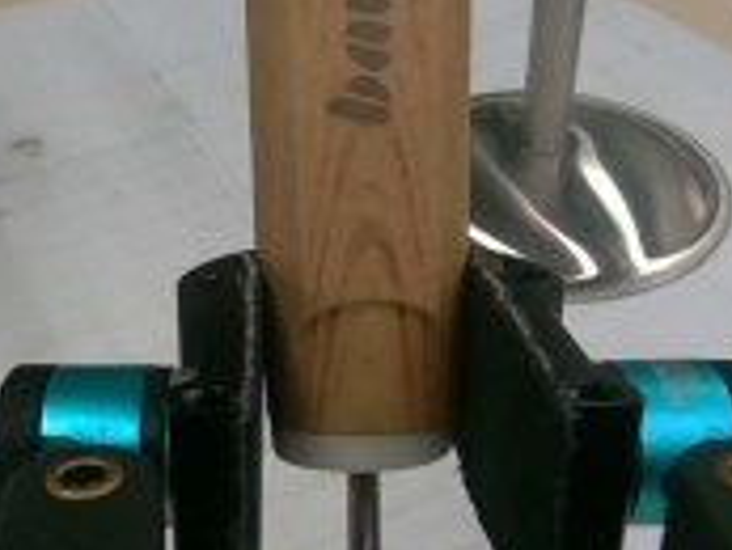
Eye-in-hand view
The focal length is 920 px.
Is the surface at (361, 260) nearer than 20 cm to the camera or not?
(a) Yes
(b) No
a
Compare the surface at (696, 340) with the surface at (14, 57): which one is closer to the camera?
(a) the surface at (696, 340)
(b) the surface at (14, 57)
a
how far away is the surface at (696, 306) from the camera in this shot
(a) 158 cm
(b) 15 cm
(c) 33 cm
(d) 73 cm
c
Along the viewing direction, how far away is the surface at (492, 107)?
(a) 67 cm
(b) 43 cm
b
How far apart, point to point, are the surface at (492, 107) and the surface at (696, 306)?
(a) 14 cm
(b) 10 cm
a
